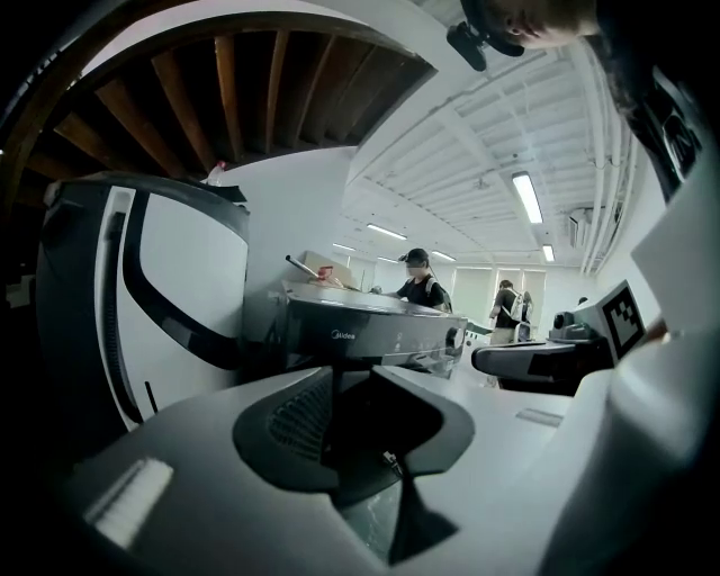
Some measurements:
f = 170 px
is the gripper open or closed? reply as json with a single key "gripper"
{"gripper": "open"}

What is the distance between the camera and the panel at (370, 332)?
approx. 0.33 meters

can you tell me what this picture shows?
it's a fisheye view of a bright white room with a midea appliance in the middle, a big white and black unit on the left, dark wooden slats overhead and a few people around.

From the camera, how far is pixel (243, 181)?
approx. 1.28 meters

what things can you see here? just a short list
people, a midea appliance, ceiling lights, wooden slats, a black and white marker

